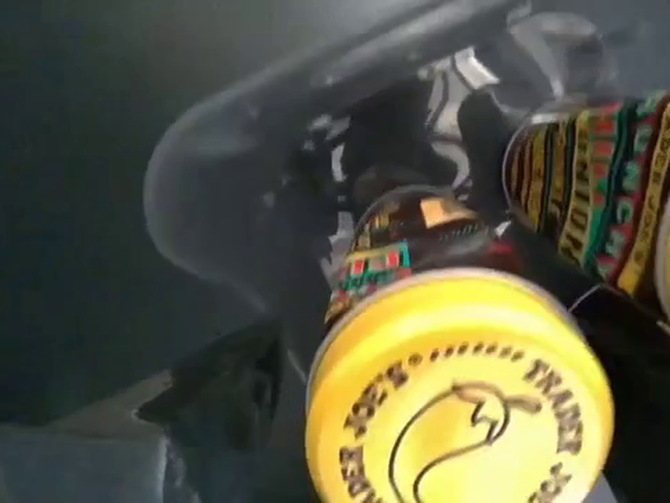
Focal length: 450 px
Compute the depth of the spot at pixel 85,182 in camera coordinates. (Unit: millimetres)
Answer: Depth: 185 mm.
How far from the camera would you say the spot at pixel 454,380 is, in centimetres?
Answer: Somewhere near 6.3 cm.
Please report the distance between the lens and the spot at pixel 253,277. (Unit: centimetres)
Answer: The camera is 18.9 cm from the spot at pixel 253,277.
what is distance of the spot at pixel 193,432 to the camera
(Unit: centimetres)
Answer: I'd estimate 6.5 cm.
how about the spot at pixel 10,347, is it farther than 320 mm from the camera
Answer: Nope.
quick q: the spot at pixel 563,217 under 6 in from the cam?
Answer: Yep.
